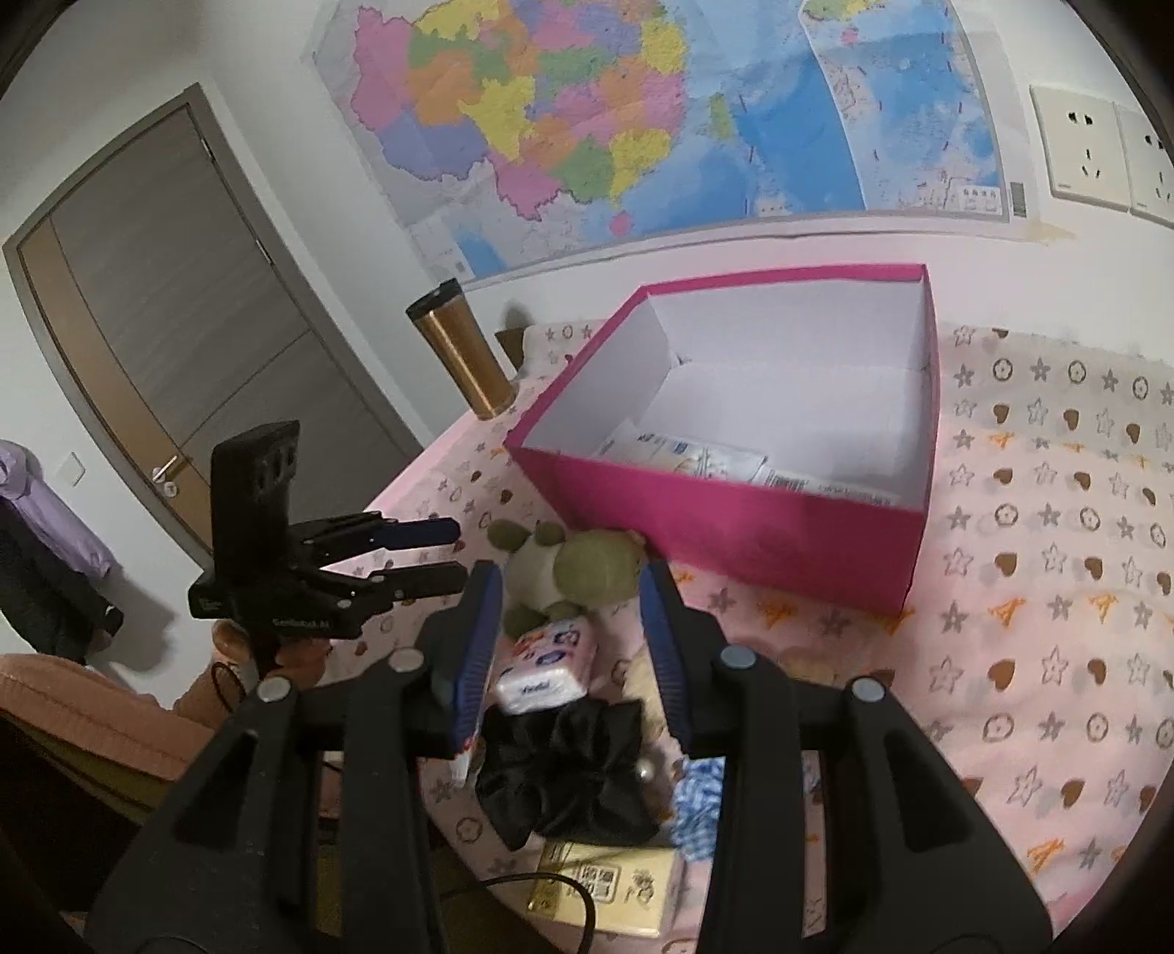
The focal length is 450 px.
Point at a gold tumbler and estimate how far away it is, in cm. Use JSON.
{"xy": [462, 352], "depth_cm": 58.2}
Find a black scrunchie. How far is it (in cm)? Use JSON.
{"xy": [565, 763], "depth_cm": 19.7}
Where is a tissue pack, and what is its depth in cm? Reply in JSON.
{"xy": [547, 664], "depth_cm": 23.7}
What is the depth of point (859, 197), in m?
0.27
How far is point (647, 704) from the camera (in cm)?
21.7
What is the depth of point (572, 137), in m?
0.40
